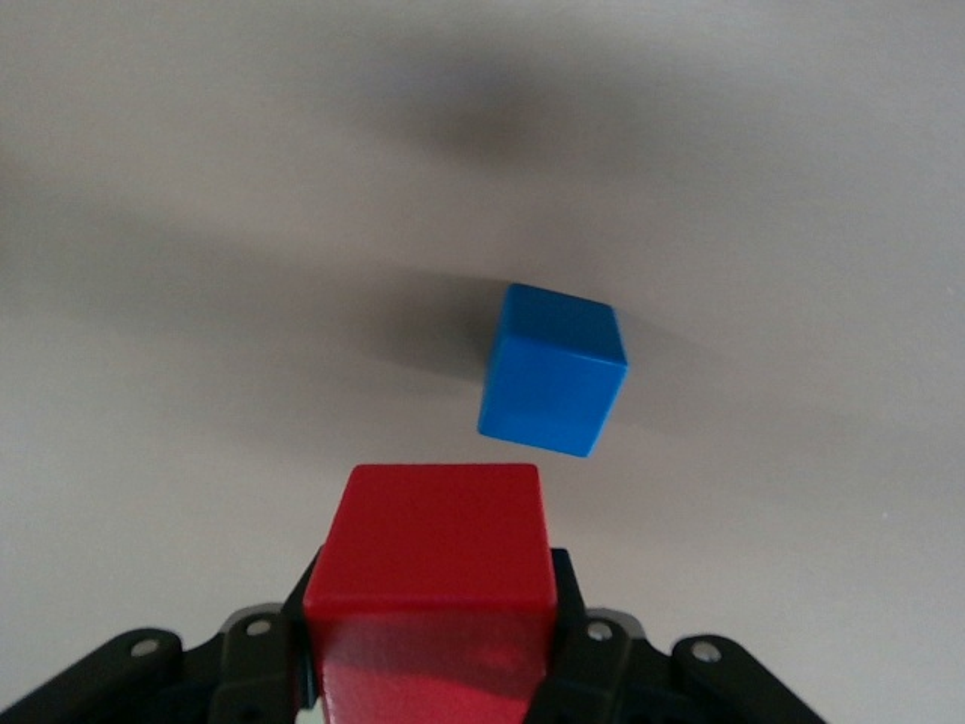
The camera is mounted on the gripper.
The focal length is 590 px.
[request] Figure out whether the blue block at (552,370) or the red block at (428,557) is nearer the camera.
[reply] the red block
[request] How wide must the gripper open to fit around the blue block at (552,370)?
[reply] 52 mm
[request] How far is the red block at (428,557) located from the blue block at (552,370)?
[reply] 110 mm
